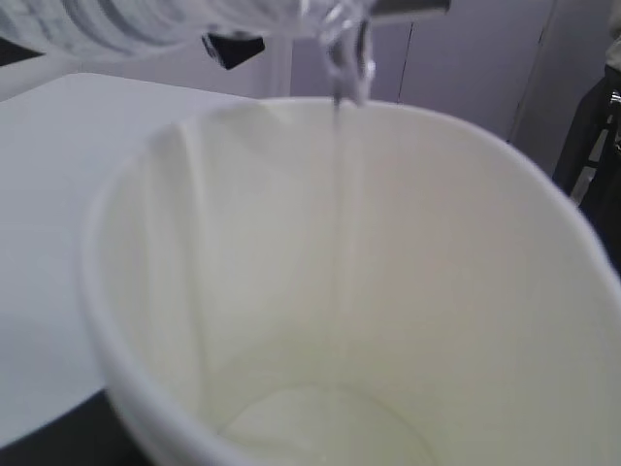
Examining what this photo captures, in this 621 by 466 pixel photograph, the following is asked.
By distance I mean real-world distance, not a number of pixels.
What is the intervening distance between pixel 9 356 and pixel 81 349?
0.035 meters

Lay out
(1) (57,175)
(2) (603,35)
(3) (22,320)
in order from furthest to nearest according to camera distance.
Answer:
(2) (603,35), (1) (57,175), (3) (22,320)

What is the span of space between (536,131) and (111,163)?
1289mm

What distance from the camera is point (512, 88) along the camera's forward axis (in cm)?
135.2

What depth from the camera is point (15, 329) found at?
0.271 meters

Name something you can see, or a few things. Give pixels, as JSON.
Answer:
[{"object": "bottle", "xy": [125, 24]}, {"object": "water", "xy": [336, 195]}]

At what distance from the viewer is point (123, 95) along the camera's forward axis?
0.593 metres

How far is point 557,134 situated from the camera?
4.543 ft

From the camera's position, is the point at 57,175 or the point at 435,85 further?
the point at 435,85

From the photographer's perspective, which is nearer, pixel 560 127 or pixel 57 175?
pixel 57 175

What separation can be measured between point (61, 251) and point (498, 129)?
1346 millimetres

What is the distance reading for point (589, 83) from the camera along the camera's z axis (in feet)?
4.222

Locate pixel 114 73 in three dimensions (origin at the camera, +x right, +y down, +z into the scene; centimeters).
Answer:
(-28.6, -21.0, 70.1)

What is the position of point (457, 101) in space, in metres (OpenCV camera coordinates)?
(0.432, -0.340, 1.408)

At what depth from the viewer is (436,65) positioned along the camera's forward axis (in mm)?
1365

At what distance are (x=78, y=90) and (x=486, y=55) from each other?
3.600 ft

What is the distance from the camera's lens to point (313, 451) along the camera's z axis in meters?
0.222

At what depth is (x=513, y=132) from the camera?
1.414m
